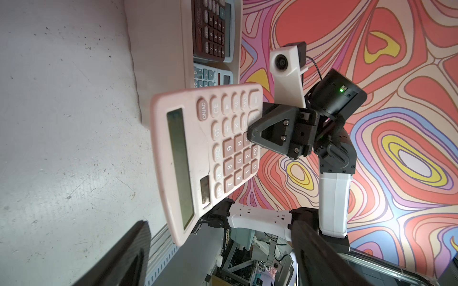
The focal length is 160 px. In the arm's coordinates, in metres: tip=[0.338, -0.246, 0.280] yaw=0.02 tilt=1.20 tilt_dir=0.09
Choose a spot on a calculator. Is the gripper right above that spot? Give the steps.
Calculator: at (205, 155)
Where the gripper would land: (16, 152)
Gap right in the image ≈ 0.060 m
Gap up in the image ≈ 0.009 m
Image right, in the arm's axes = (cos(yaw), sin(yaw)) = (cos(0.02), sin(0.02)) = (1.000, 0.020)
Image up, in the arm's axes = (-sin(yaw), cos(yaw)) = (-0.020, 1.000)
Move = gap right × image right + gap up × image up = 0.060 × (1.000, 0.020) + 0.009 × (-0.020, 1.000) = (0.060, 0.010) m
Goal = tip + move = (0.338, -0.246) + (0.060, 0.010) = (0.398, -0.236) m
Distance to move = √(0.060² + 0.010²) = 0.061 m
Lined up (within 0.02 m)? 0.061 ≥ 0.02, so no
